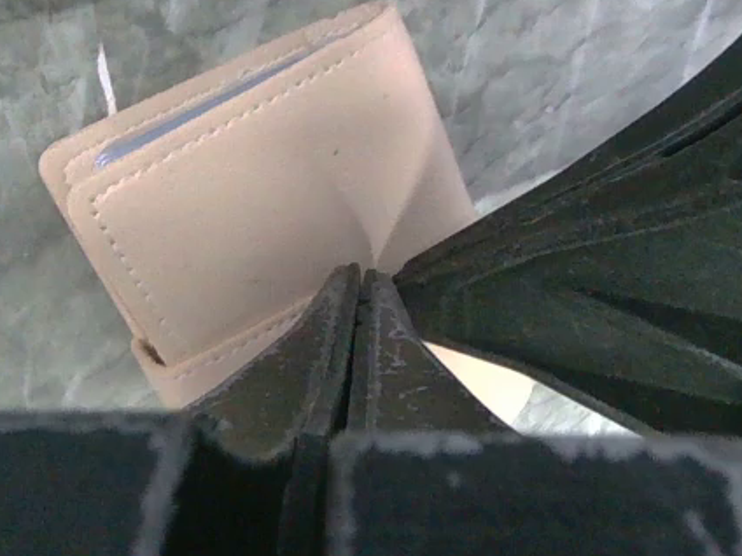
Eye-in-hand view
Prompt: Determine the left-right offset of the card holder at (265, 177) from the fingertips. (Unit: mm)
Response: 19 mm to the left.

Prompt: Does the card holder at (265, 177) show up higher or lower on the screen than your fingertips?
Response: Higher.

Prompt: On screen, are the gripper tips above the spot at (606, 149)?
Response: No.

